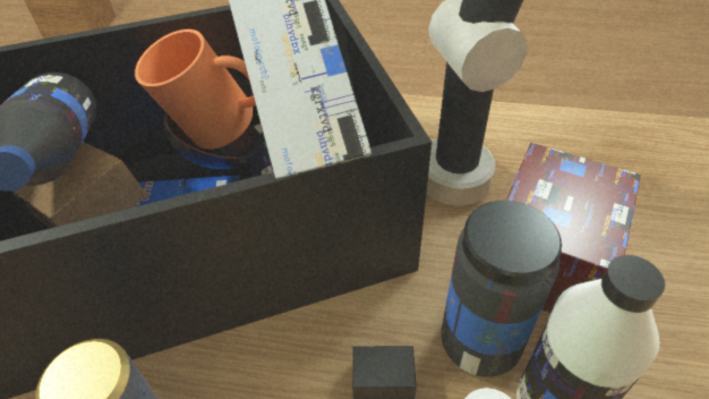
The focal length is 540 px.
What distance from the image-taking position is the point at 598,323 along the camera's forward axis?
31.8 cm

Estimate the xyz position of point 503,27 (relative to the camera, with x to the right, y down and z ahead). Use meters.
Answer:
(0.120, -0.138, 0.426)

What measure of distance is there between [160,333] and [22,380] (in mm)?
110

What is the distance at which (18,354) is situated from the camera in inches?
16.44

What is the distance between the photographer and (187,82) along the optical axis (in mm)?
471

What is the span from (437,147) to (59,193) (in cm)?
36.3

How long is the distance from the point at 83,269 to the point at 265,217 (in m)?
0.128

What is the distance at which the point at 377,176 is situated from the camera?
0.406 metres

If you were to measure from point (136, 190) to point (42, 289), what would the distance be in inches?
6.19

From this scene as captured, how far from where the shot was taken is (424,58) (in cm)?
199.9

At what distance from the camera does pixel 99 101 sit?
1.841 feet

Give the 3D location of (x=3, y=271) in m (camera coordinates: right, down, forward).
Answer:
(-0.227, 0.046, 0.353)

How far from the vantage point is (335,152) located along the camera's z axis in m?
0.381

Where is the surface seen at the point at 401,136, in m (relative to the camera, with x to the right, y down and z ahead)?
(0.038, -0.051, 0.433)

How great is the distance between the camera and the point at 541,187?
0.476 metres

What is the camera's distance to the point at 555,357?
35.2 centimetres
